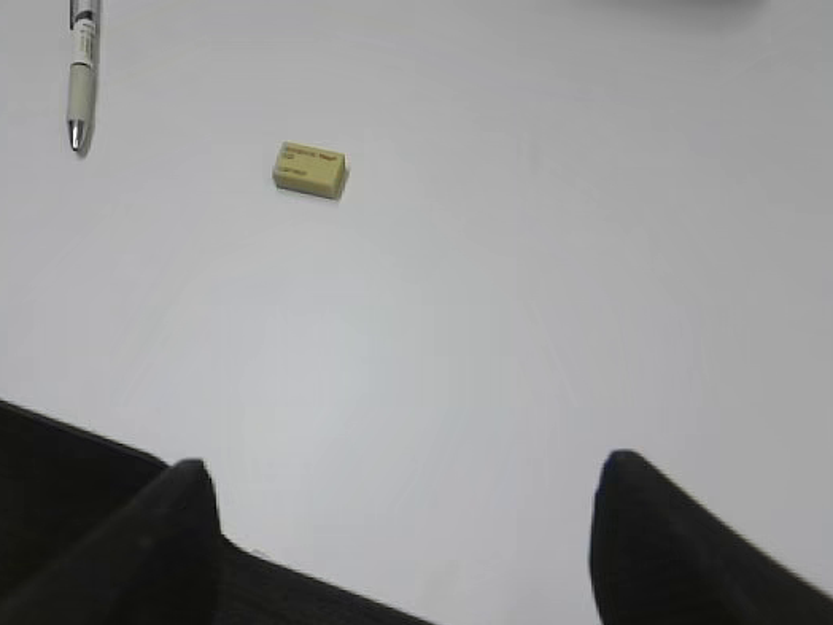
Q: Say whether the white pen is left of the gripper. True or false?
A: True.
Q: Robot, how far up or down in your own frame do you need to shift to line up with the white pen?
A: 35 mm up.
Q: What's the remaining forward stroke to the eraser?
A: 286 mm.
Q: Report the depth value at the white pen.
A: 413 mm.
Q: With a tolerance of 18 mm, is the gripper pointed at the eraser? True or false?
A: False.
